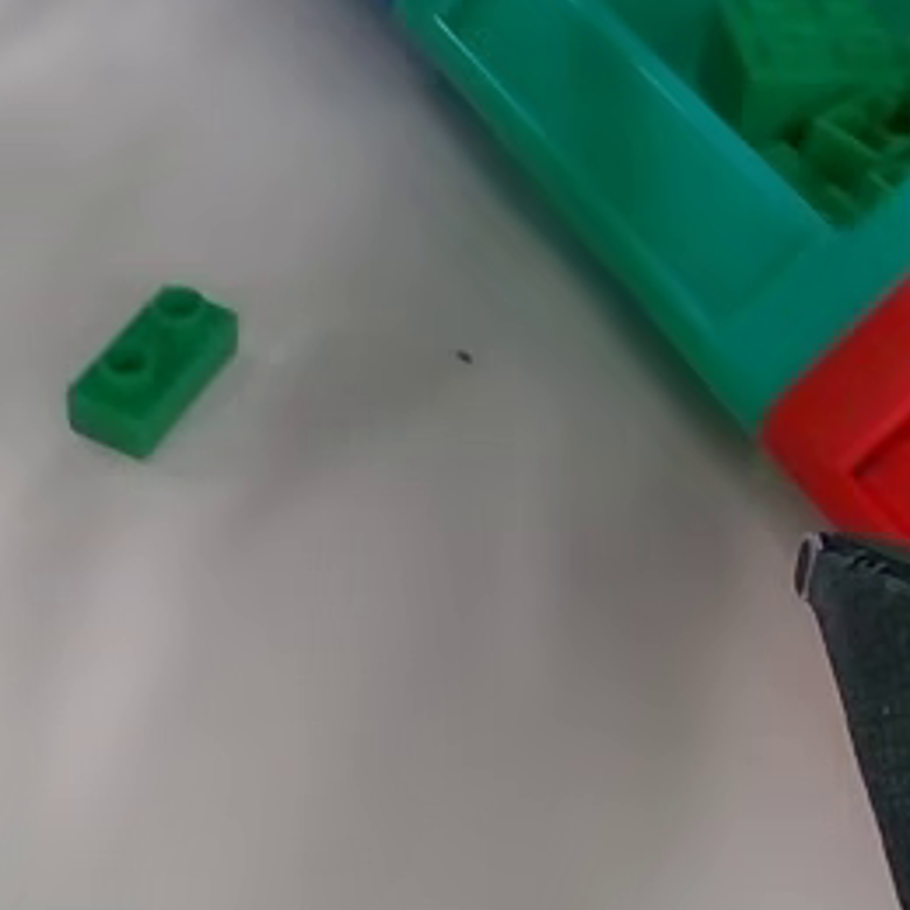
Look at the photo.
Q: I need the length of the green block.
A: 3.2 cm end to end.
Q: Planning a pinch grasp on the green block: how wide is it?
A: 1.8 cm
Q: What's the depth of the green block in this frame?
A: Somewhere near 23.4 cm.
